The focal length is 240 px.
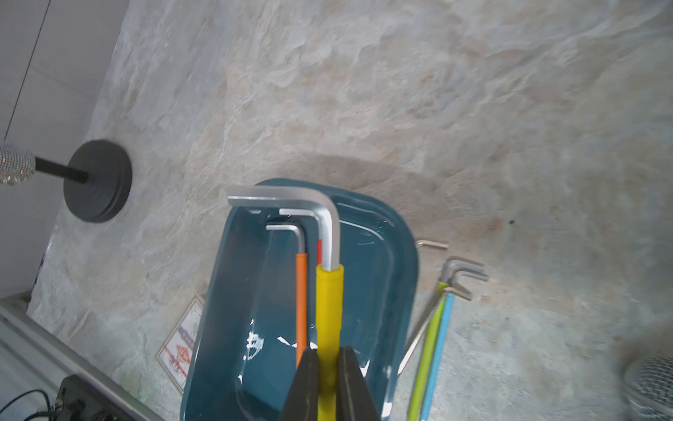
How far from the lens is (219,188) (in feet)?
1.012

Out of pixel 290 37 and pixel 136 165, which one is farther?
pixel 136 165

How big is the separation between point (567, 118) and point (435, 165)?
111 millimetres

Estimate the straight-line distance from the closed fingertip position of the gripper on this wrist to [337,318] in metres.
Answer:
0.022

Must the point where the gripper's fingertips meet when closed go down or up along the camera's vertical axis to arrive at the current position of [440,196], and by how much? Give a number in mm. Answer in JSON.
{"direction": "up", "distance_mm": 71}

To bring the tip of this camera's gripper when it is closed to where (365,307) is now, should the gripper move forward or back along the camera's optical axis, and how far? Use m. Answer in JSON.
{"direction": "forward", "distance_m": 0.139}

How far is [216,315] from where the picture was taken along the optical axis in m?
0.228

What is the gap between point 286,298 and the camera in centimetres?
26.2

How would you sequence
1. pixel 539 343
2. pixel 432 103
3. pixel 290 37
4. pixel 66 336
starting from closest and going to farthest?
1. pixel 539 343
2. pixel 432 103
3. pixel 290 37
4. pixel 66 336

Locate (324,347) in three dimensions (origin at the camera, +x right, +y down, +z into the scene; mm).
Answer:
(-1, 42, 84)

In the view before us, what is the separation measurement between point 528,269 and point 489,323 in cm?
5.5

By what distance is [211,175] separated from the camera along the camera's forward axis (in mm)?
315

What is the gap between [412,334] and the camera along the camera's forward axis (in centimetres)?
22.3

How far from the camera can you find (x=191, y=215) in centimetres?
31.6

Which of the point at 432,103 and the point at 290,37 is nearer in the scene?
the point at 432,103

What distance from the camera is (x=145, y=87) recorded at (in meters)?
0.368

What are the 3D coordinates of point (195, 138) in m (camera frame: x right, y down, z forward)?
(-0.185, -0.106, 0.329)

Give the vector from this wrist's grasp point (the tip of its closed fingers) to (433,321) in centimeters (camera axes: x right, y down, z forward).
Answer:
(9.6, 3.7, 12.1)

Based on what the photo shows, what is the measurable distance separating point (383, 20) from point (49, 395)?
25.72 inches

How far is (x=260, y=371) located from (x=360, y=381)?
234mm

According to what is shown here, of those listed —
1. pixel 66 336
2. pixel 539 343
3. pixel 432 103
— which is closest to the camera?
pixel 539 343

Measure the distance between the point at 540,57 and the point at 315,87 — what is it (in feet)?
0.727

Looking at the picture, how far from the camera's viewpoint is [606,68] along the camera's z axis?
0.202 meters

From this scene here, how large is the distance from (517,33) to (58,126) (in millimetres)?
671

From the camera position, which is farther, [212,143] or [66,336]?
[66,336]

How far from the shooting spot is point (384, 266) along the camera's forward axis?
23.3 cm

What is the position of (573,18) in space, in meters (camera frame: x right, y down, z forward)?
(0.222, -0.170, 0.214)
